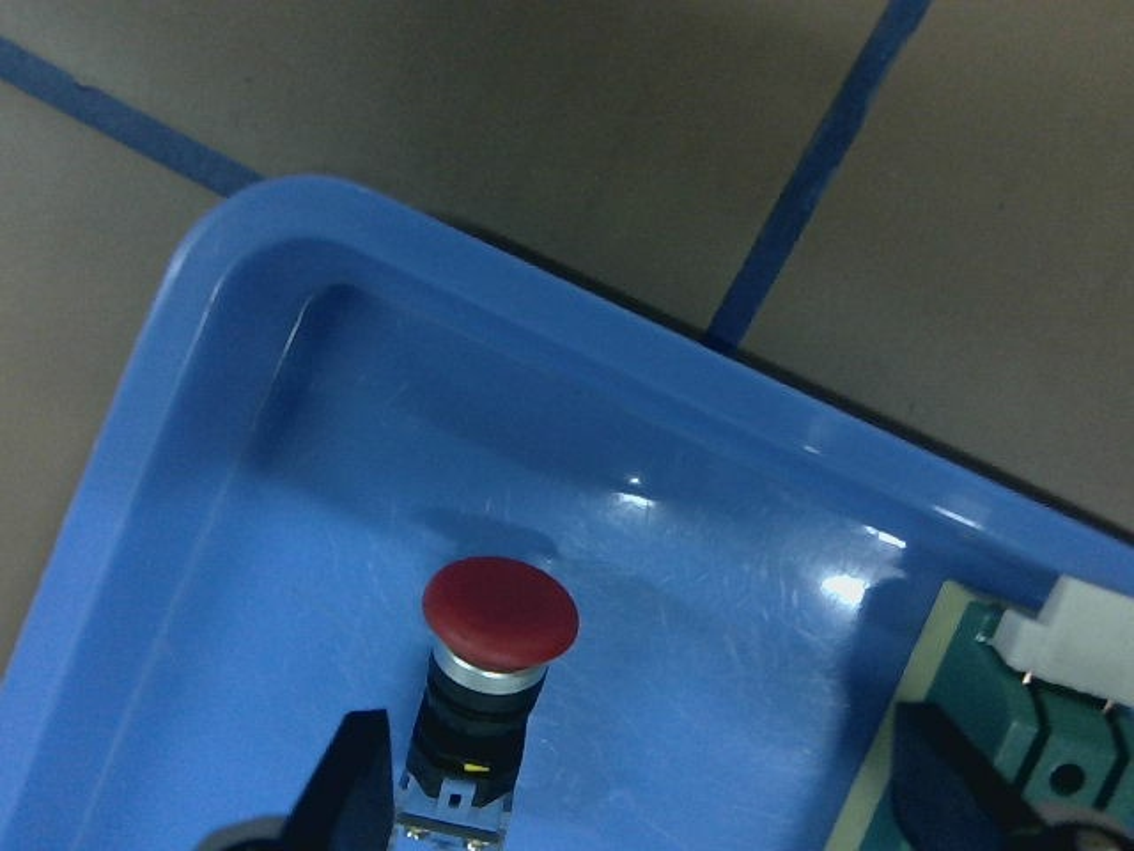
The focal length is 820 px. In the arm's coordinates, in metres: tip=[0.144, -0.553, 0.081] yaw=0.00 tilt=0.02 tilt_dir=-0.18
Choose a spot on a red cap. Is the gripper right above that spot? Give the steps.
Red cap: at (498, 612)
Going straight down, the gripper lands at: (612, 597)
Gap right in the picture ≈ -0.029 m
Gap up in the picture ≈ 0.012 m
Picture right, in the arm's axes = (cos(yaw), sin(yaw)) = (cos(0.00), sin(0.00)) = (1.000, 0.000)
Picture up, in the arm's axes = (-sin(yaw), cos(yaw)) = (0.000, 1.000)
Move = gap right × picture right + gap up × picture up = -0.029 × (1.000, 0.000) + 0.012 × (0.000, 1.000) = (-0.029, 0.012) m
Goal = tip + move = (0.144, -0.553) + (-0.029, 0.012) = (0.115, -0.541) m
Length of the move = √((-0.029)² + 0.012²) = 0.031 m
Lined up (within 0.02 m)? 0.031 ≥ 0.02, so no
